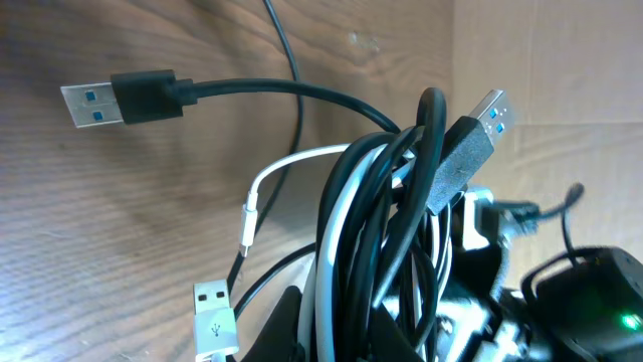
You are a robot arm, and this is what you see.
shallower of the point at (6,137) and the point at (382,138) ... the point at (382,138)
camera range to the point at (62,52) ... 15 cm
point-to-point distance the point at (579,209)–the point at (62,52) ... 89 cm
